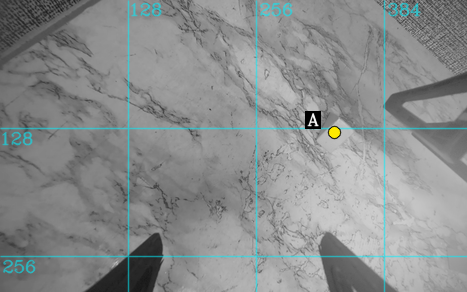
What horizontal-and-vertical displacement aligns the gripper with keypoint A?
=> 13.3 cm to the right, then 0.6 cm up
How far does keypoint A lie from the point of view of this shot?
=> Roughly 22.5 cm
